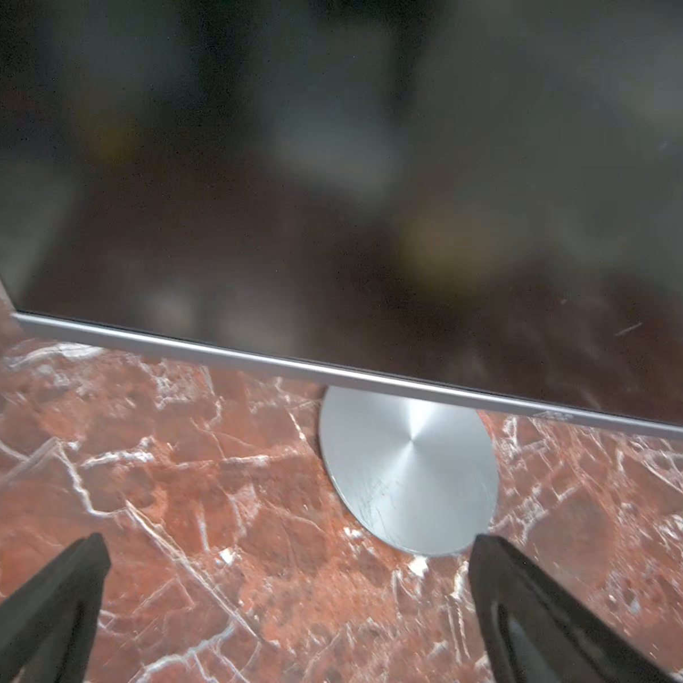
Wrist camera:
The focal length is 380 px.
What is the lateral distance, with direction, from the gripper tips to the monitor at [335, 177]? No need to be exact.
right by 13 millimetres
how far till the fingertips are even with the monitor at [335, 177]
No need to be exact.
about 51 millimetres
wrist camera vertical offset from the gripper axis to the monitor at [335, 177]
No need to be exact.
up by 78 millimetres
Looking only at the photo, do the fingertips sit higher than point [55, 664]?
yes
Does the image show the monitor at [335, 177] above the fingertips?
yes
